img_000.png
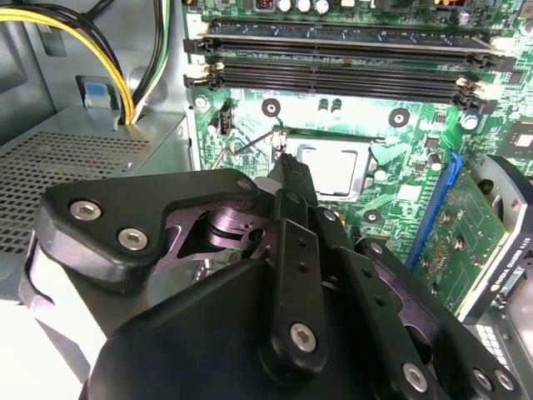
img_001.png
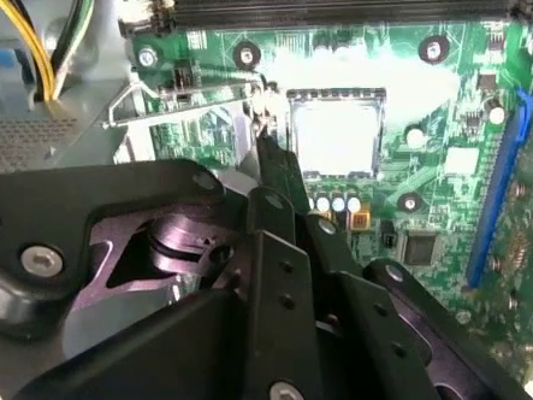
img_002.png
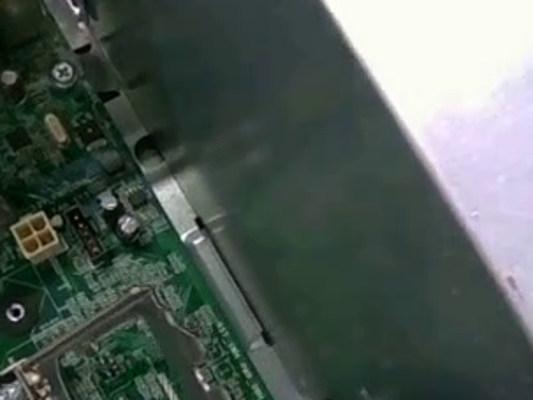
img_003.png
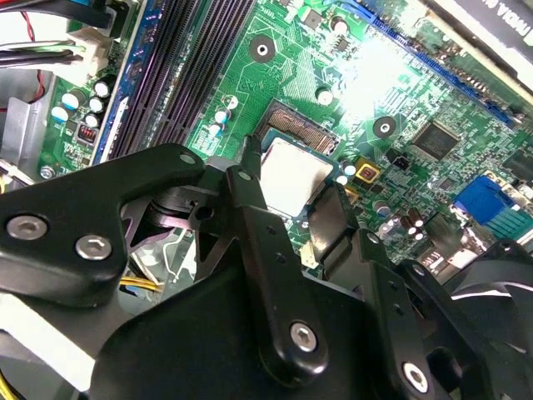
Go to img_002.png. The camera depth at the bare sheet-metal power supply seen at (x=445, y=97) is 68 millimetres.
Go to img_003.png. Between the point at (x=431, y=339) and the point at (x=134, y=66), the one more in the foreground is the point at (x=431, y=339).
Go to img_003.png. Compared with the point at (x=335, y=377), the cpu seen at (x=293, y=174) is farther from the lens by 85 millimetres.
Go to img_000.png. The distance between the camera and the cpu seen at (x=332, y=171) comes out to 213 millimetres.
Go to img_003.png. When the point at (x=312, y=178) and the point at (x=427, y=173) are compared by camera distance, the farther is the point at (x=427, y=173).
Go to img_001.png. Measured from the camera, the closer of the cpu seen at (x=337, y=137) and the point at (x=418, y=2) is the point at (x=418, y=2).
